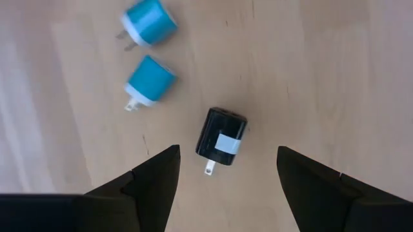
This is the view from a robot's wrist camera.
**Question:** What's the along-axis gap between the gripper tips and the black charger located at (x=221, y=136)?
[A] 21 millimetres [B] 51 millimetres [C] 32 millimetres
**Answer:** B

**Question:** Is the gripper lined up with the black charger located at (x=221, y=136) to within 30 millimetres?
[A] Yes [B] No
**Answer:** A

